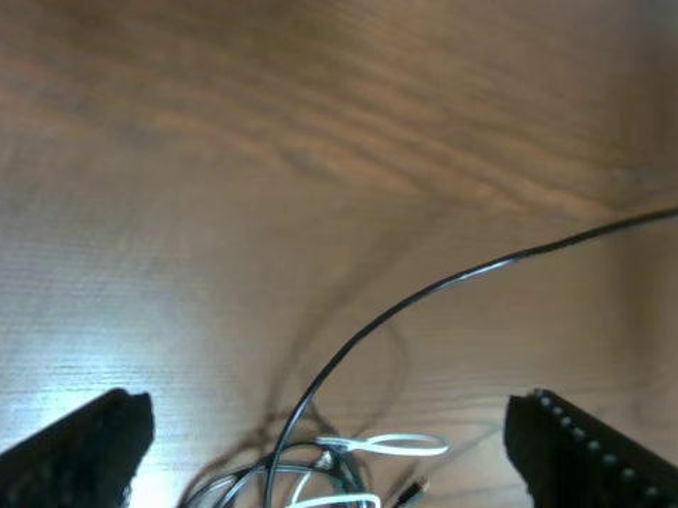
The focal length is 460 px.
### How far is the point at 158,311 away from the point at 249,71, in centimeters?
In the real scene, the point at 158,311 and the point at 249,71 are separated by 13.0cm, point to point.

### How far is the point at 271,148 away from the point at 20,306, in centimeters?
In the real scene, the point at 271,148 and the point at 20,306 are separated by 14.0cm, point to point.

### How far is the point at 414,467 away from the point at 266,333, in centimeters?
In the real scene, the point at 414,467 and the point at 266,333 are separated by 17.5cm, point to point.

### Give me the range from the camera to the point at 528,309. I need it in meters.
The z-distance from the camera to the point at 528,309 is 0.379m.

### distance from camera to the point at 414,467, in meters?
From where the picture was taken, the point at 414,467 is about 0.348m away.

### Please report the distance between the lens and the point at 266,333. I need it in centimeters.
The distance between the lens and the point at 266,333 is 26.4cm.

